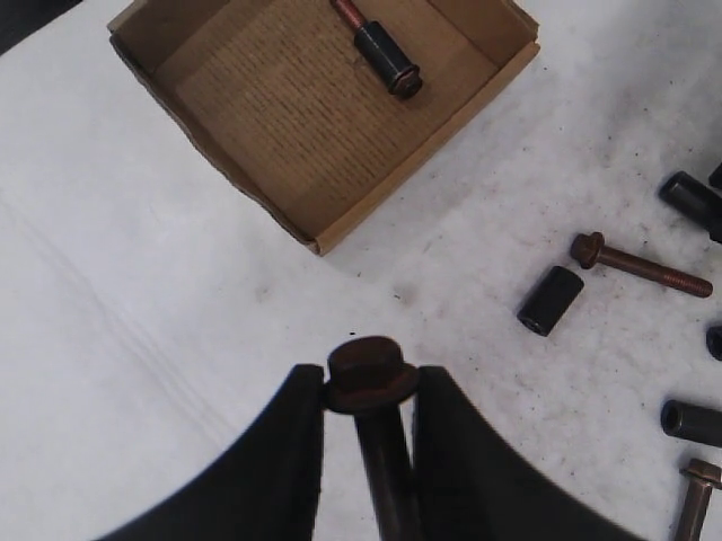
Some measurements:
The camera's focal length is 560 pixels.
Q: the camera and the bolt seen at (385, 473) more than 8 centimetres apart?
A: Yes.
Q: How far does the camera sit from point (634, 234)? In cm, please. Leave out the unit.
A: 30.1
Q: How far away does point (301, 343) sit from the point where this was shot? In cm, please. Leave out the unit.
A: 28.8
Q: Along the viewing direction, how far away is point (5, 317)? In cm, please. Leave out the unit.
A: 28.8
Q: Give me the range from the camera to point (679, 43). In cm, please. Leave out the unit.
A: 32.1
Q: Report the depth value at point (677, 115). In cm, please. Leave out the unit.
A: 31.3
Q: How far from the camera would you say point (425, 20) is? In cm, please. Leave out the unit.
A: 31.9
